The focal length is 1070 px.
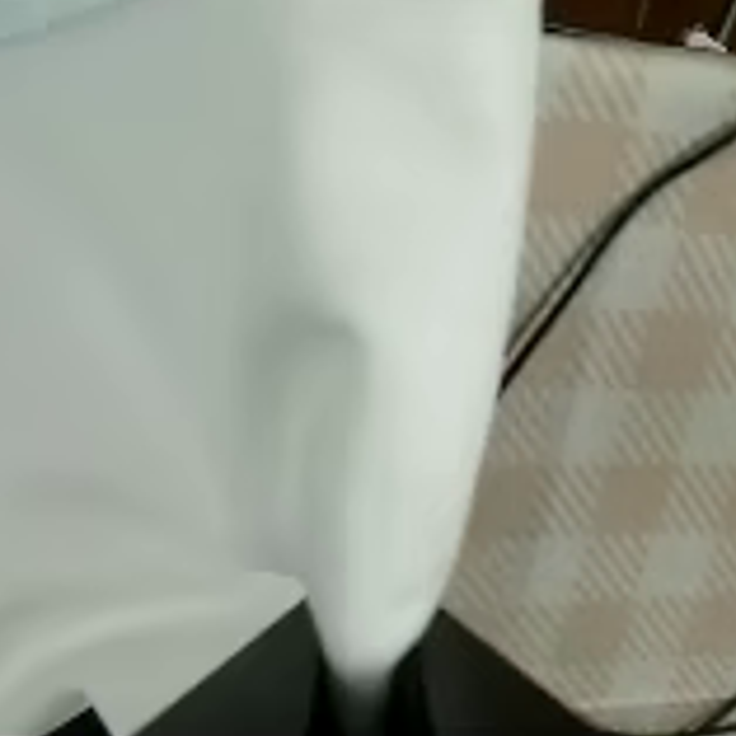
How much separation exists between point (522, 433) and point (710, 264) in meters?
0.111

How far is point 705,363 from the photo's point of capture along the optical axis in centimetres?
49.0

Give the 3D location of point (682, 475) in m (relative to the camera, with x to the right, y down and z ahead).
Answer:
(0.147, 0.051, 0.505)

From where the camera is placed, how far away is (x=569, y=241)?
446mm

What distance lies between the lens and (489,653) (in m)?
0.160

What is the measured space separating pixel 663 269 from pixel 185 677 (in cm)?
26.2

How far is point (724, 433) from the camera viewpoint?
50.6 centimetres

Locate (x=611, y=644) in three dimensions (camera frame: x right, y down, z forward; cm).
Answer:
(11.9, 13.5, 52.1)

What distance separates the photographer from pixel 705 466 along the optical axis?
0.508 meters

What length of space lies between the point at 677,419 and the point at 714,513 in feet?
0.194

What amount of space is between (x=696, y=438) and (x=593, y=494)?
0.057m

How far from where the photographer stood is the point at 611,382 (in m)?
0.474

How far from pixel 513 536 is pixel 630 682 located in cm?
11.8

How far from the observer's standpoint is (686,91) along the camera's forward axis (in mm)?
444

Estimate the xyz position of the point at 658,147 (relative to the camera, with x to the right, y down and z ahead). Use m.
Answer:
(0.119, -0.091, 0.448)

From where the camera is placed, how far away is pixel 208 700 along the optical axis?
0.141m

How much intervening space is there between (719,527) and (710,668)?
0.267ft

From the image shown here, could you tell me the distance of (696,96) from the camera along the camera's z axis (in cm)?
44.7
